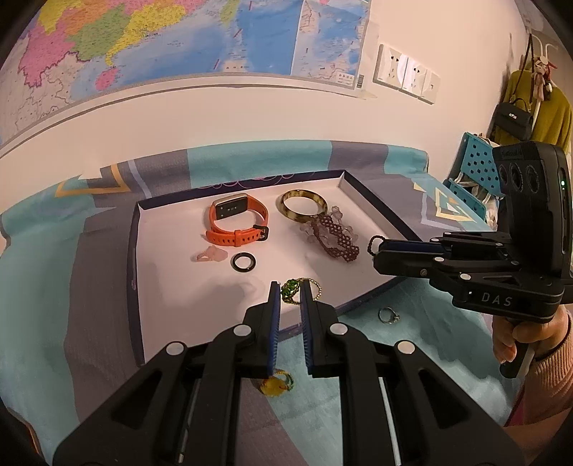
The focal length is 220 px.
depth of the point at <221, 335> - 74 millimetres
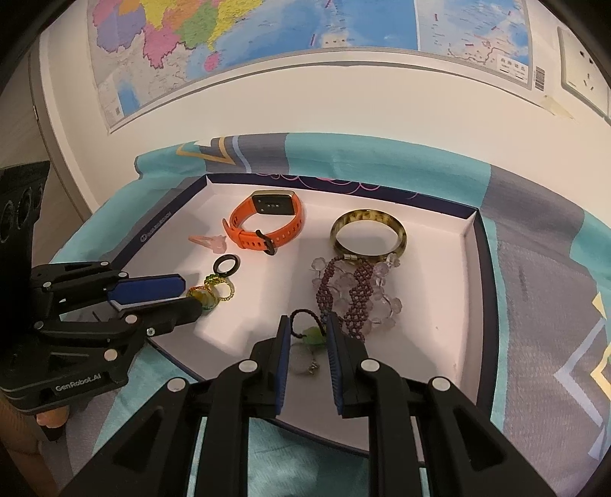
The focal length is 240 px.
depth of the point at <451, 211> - 168 millimetres
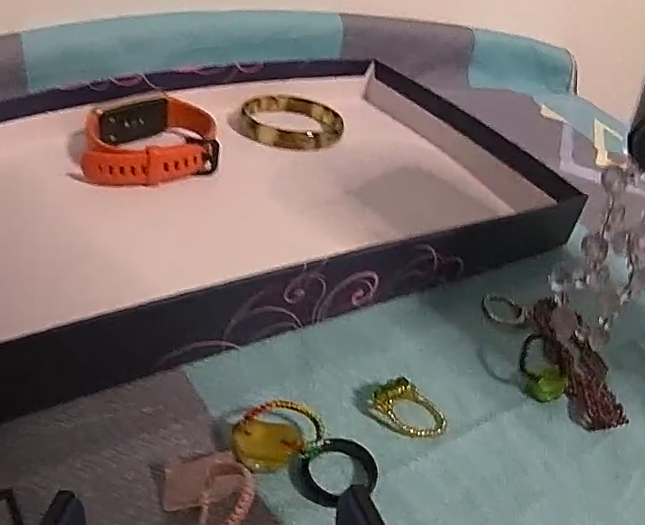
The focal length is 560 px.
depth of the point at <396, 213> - 270 millimetres
